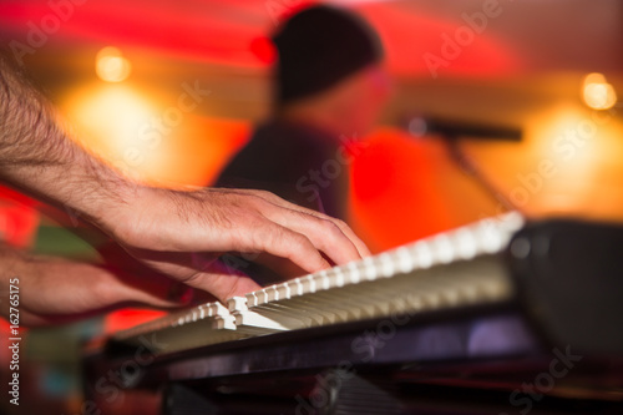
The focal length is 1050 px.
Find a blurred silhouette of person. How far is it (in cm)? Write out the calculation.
Location: (315, 110)
Edges: (283, 197), (350, 13)
Span in the image = √((350 − 283)² + (197 − 13)²) = 196 px
True span ≈ 37.5 cm
Distance = focal length × true span ÷ span in the image = 1050 × 37.5 ÷ 196 = 200.9 cm
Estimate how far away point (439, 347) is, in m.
0.950
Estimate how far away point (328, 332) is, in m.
1.006
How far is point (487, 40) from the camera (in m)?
2.857
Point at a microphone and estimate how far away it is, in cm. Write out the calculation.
Location: (460, 128)
Edges: (406, 125), (521, 135)
Span in the image = √((521 − 406)² + (135 − 125)²) = 115 px
True span ≈ 18.3 cm
Distance = focal length × true span ÷ span in the image = 1050 × 18.3 ÷ 115 = 167.1 cm
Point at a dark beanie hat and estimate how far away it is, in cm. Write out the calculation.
Location: (322, 50)
Edges: (277, 75), (368, 25)
Span in the image = √((368 − 277)² + (75 − 25)²) = 104 px
True span ≈ 19.9 cm
Distance = focal length × true span ÷ span in the image = 1050 × 19.9 ÷ 104 = 200.9 cm
